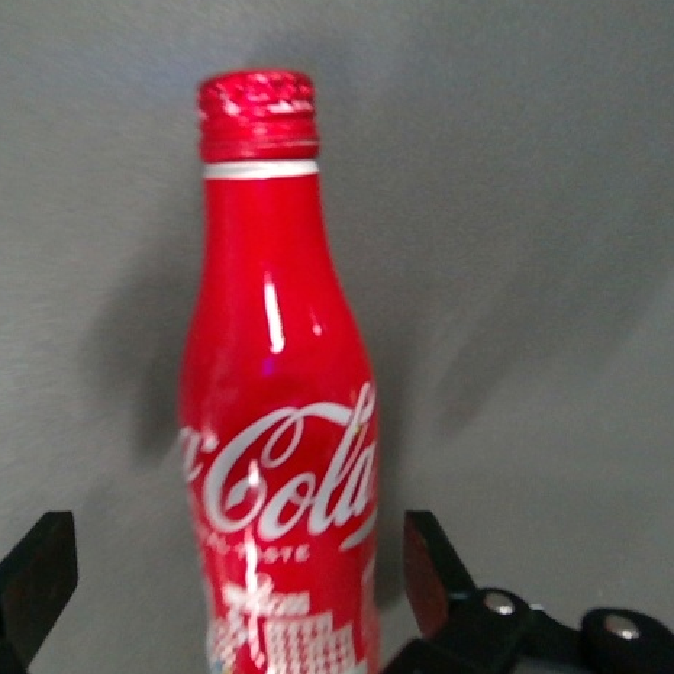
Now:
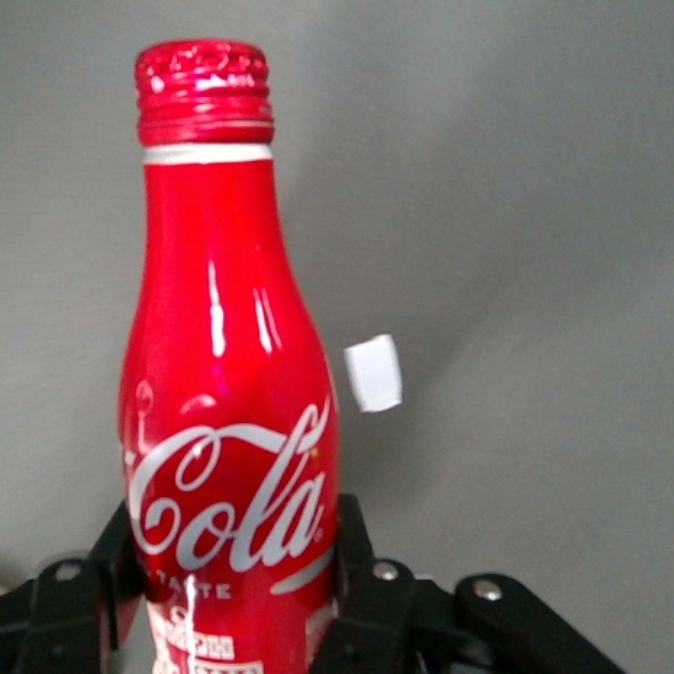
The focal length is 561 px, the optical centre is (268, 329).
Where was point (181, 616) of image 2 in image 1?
moved
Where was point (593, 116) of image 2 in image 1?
[522, 11]
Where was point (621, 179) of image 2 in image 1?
[564, 95]
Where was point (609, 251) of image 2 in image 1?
[555, 193]
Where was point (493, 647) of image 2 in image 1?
on the gripper
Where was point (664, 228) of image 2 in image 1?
[622, 158]
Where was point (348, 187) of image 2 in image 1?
hidden
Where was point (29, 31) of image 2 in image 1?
out of view
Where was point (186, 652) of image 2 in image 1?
moved
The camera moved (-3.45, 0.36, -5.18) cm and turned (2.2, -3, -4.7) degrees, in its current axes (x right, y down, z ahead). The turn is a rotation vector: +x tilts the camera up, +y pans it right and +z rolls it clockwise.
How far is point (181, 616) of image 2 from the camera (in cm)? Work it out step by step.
Match in image 1: it moved, so can't triangulate
Estimated depth ~ 11.9 cm
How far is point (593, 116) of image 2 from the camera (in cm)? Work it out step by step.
Match in image 1: (522, 11)
Lens distortion: small
With the camera's turn undone = (522, 11) rotated by (-2.2, 3, 4.7) degrees = (577, 54)
Disparity in y = 54 - 116 = -62 px
Pixels from centre = 54 - 329 = -275 px
Depth = (focal length * move down - pixels from centre * move ahead) / disparity = (561 * 0.36 - (-275) * (-5.18)) / (-62) = (201.96 - 1424.5) / (-62) = -1222.54 / (-62) = 19.7 cm
